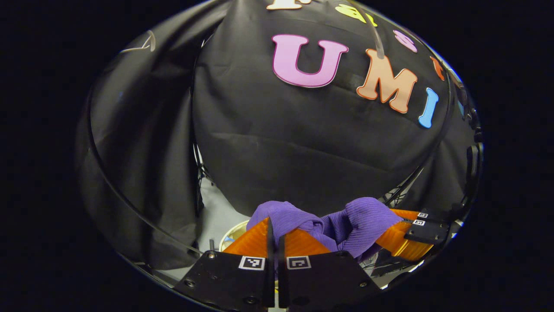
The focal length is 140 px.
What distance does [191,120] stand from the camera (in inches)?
21.42

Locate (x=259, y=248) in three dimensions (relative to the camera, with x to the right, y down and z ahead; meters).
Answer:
(-0.012, 0.072, 0.080)

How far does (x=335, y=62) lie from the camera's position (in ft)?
1.217

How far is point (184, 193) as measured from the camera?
52.5cm

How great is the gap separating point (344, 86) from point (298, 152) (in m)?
0.388

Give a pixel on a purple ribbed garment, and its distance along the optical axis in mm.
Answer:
[359, 223], 98 mm

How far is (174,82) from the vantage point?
369 mm

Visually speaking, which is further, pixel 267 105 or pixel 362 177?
pixel 362 177

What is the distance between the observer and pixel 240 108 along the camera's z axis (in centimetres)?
52.7

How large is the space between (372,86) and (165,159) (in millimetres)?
899

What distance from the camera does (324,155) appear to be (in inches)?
24.43

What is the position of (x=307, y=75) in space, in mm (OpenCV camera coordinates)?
(120, -363, 431)

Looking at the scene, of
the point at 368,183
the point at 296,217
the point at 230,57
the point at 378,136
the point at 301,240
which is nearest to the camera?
the point at 301,240

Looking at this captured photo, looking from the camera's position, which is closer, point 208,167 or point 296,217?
point 296,217

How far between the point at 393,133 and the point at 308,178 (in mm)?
530

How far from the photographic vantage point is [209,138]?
1.884 feet

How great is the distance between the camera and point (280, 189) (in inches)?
29.75

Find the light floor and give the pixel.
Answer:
(217, 212)

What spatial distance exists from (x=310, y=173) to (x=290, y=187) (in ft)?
0.473
